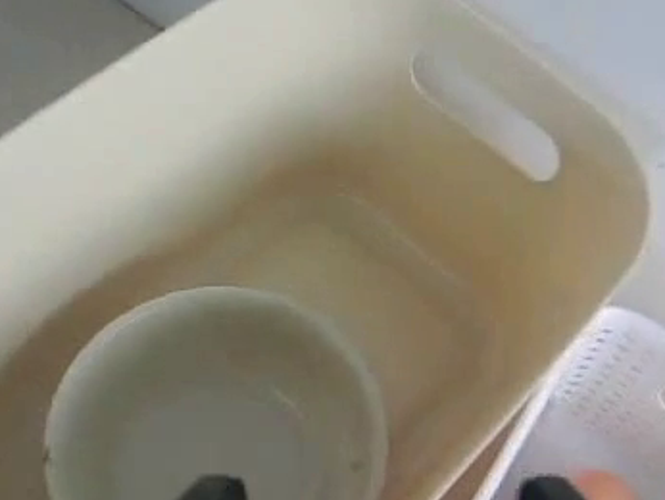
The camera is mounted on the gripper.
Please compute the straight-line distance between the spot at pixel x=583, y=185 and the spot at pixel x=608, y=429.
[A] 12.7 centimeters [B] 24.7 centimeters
[A] 12.7 centimeters

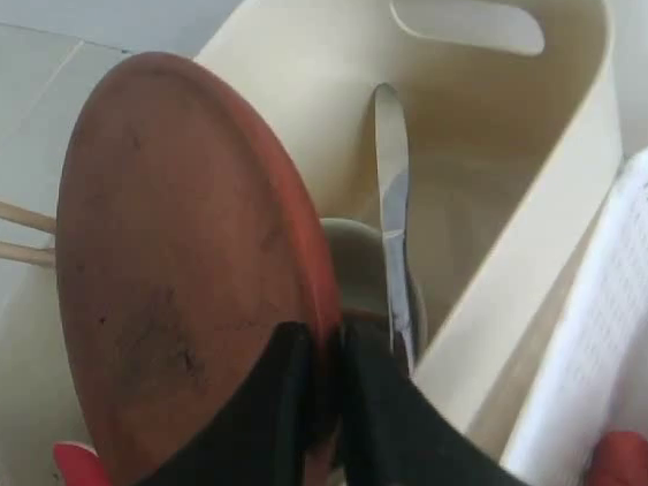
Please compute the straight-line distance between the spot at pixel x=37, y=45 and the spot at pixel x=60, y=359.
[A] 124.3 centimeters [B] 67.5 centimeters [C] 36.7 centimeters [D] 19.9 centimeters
[B] 67.5 centimeters

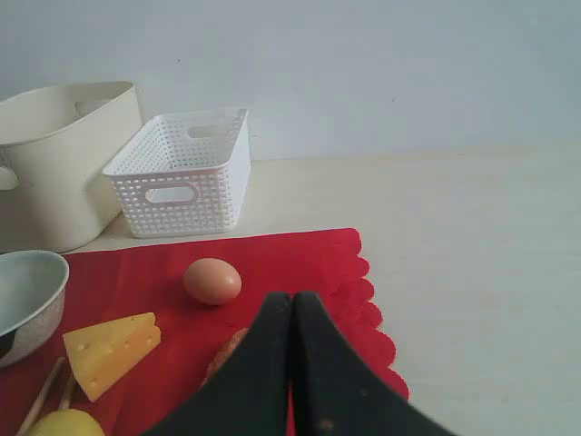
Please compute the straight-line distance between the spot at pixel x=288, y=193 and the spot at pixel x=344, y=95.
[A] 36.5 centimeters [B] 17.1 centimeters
[B] 17.1 centimeters

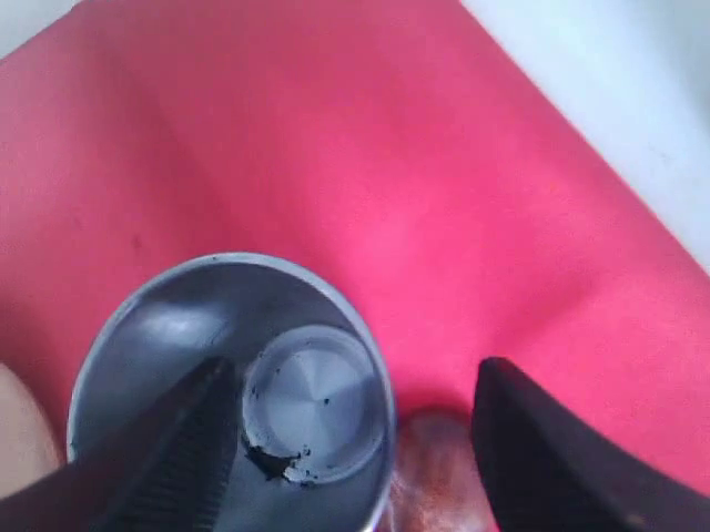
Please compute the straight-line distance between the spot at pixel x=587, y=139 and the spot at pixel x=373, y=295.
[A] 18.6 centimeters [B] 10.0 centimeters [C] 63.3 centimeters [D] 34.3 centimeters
[B] 10.0 centimeters

